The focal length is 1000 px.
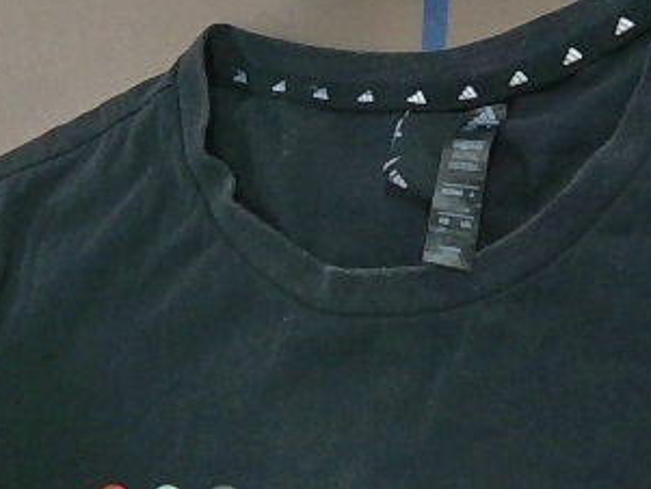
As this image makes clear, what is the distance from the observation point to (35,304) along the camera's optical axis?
0.409 metres

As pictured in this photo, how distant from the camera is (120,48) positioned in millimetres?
439

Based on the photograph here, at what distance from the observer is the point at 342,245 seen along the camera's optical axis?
0.347m

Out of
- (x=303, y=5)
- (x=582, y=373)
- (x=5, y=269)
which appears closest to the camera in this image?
(x=582, y=373)

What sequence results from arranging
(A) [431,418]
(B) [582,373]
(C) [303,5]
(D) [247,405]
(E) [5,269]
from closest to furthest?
1. (B) [582,373]
2. (A) [431,418]
3. (D) [247,405]
4. (C) [303,5]
5. (E) [5,269]

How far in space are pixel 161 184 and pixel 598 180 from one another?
0.173 metres

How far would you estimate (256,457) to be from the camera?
1.120 feet

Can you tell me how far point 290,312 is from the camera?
0.349m

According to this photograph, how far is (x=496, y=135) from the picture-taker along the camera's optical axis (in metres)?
0.328

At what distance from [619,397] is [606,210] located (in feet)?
0.185

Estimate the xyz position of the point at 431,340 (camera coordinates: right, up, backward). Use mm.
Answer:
(34, -31, -320)

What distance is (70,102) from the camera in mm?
444

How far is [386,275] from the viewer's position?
33.2 cm

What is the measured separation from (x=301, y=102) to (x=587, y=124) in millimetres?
112

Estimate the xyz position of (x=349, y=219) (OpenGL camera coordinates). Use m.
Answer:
(0.008, 0.009, -0.348)

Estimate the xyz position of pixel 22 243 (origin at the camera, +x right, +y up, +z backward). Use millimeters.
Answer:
(-120, 1, -423)

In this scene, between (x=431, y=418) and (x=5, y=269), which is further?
(x=5, y=269)

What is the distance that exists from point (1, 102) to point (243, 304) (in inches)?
7.04

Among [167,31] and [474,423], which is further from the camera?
[167,31]

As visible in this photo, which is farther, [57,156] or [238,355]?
[57,156]

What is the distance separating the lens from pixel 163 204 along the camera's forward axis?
392 mm

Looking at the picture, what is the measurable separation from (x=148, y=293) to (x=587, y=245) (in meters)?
0.167

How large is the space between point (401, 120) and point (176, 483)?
5.69 inches
